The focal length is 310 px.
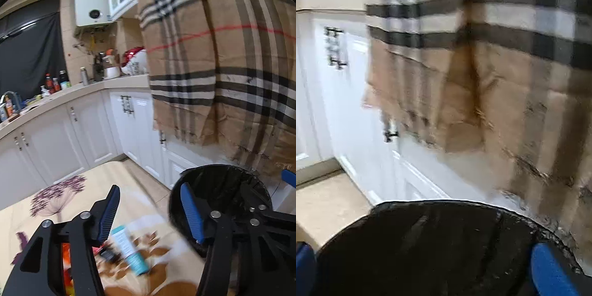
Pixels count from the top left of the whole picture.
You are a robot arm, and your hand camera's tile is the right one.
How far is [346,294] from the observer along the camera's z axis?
319mm

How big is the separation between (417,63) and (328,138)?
95.8 centimetres

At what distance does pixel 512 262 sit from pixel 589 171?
0.524 ft

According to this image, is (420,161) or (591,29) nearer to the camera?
(591,29)

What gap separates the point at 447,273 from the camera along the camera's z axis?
1.285 feet

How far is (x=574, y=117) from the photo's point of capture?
0.780 ft

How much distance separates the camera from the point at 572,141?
0.248 metres

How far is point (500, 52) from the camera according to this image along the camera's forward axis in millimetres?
291

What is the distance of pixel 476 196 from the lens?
514mm

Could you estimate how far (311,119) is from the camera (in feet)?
3.861

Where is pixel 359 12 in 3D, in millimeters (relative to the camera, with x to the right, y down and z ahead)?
(-185, -308, 644)

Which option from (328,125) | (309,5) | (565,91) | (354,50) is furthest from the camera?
(328,125)

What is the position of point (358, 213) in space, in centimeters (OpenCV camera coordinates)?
(-32.1, 24.5, 113.1)

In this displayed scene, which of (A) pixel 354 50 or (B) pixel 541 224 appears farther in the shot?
(A) pixel 354 50

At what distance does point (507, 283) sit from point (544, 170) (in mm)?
169

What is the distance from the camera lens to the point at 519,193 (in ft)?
1.058

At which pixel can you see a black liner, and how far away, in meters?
[474, 242], 0.372 meters

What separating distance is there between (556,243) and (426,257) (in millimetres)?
164
